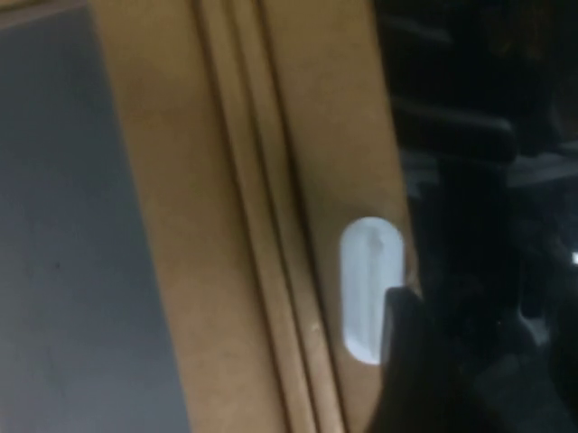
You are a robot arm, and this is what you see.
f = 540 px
Question: Does this frame include the white oval cut-out?
Answer: yes

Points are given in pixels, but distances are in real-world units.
Question: need distance pixel [248, 142] to pixel [246, 305]
Round it.
Answer: 4cm

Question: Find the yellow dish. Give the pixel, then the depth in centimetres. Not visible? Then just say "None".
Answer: None

